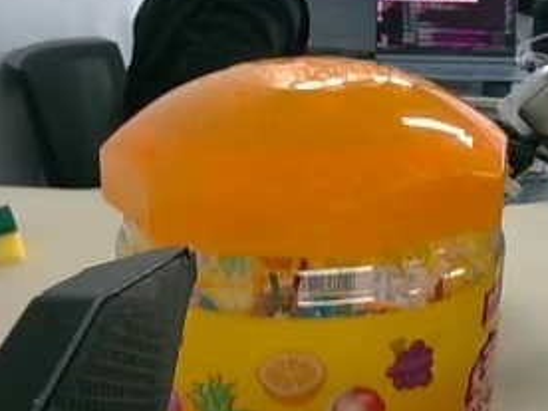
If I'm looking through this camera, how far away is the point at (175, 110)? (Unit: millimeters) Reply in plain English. The point at (175, 110) sits 262 millimeters from the camera.
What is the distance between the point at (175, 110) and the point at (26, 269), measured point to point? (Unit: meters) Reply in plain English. A straight line from the point at (175, 110) to the point at (26, 269) would be 0.422 meters long.
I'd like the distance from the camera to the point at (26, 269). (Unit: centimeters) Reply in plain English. The range from the camera to the point at (26, 269) is 64.5 centimeters.
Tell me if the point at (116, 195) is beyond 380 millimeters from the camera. Nope
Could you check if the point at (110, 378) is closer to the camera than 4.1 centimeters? Nope
